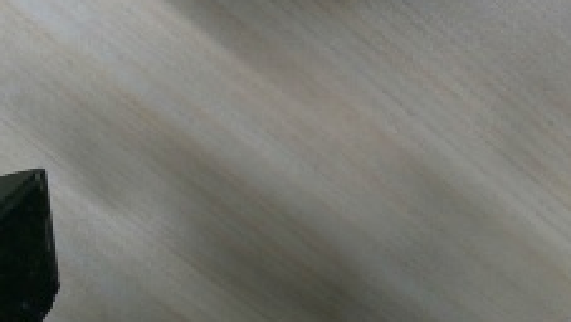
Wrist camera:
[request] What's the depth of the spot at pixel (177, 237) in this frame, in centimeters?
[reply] 13.0
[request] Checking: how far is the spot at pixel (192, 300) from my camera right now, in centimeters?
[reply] 13.4
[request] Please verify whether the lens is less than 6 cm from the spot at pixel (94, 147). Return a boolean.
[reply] False
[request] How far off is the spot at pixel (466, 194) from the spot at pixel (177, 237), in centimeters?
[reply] 6.9
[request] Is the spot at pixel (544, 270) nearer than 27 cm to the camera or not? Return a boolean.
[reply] True
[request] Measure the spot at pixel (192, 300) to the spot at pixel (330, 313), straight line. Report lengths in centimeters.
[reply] 3.4
